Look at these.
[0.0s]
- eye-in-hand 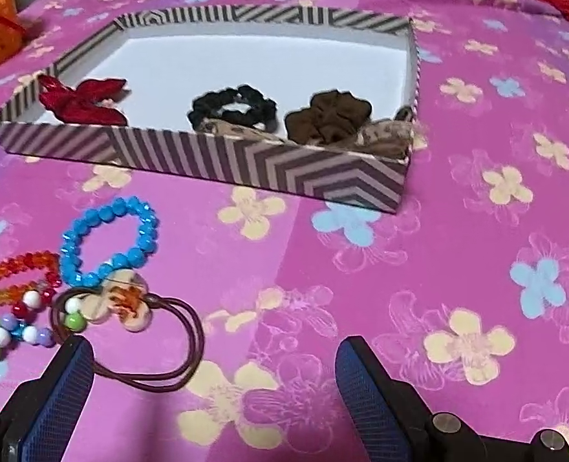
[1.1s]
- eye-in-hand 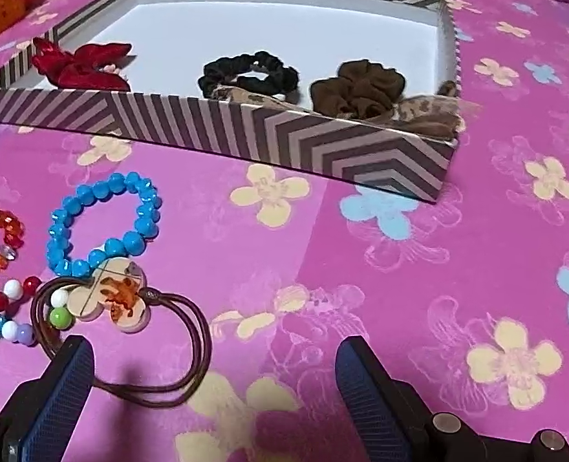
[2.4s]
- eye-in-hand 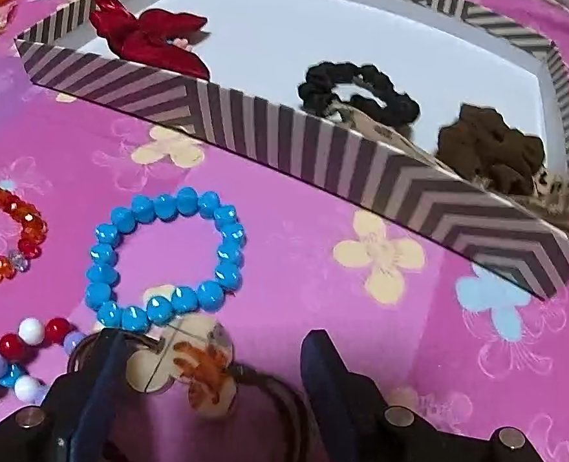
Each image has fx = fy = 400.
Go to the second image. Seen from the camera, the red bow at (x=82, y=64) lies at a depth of 243 millimetres.
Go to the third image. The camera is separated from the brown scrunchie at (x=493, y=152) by 158 millimetres.
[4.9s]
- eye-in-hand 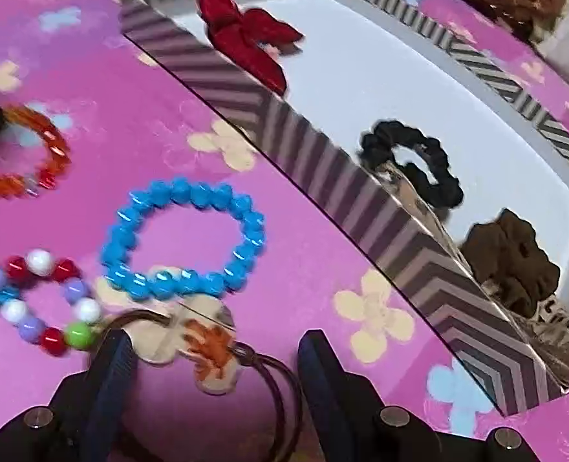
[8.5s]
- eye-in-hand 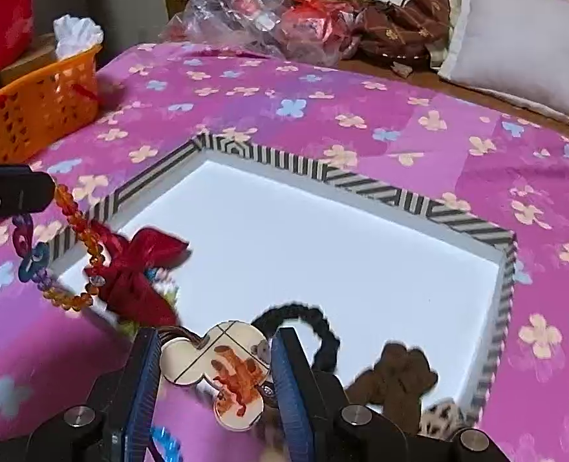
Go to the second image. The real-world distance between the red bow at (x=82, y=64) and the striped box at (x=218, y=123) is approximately 141 millimetres.
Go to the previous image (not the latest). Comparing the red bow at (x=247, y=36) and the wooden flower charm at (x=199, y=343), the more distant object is the red bow.
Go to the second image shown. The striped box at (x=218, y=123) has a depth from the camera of 188 millimetres.
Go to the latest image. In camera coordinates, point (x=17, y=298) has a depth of 283 millimetres.
